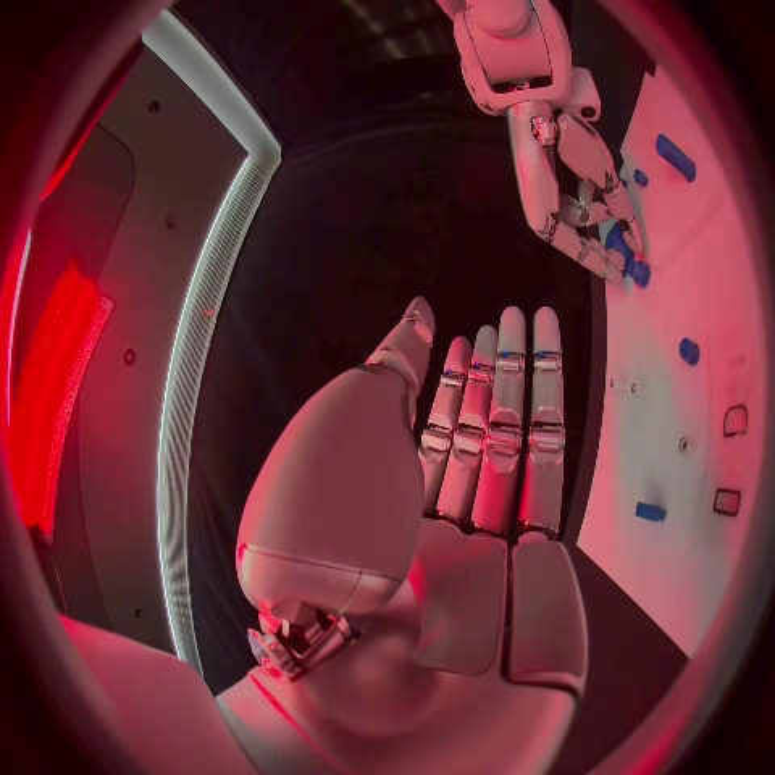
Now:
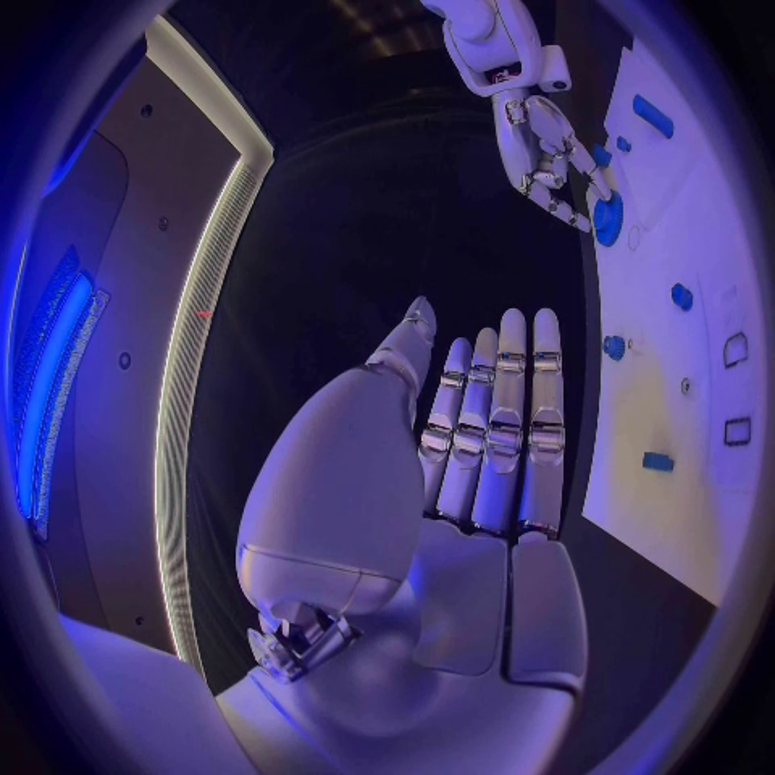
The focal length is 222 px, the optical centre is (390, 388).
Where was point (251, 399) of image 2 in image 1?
[255, 402]
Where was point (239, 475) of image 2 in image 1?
[242, 476]
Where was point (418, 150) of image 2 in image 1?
[428, 158]
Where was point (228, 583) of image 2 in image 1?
[229, 583]
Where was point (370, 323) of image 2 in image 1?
[376, 335]
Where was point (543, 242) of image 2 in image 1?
[551, 261]
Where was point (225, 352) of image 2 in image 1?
[230, 352]
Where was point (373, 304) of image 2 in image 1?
[379, 315]
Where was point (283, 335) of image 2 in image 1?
[288, 339]
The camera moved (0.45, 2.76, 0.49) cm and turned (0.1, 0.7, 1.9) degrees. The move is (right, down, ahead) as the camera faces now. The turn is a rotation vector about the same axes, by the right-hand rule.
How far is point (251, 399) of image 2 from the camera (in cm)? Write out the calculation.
In image 1: (255, 402)
Lens distortion: too large to triangulate
Estimated depth ≈ 77.8 cm
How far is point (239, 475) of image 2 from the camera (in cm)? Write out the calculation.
In image 1: (242, 476)
Lens distortion: too large to triangulate
Estimated depth ≈ 74.5 cm
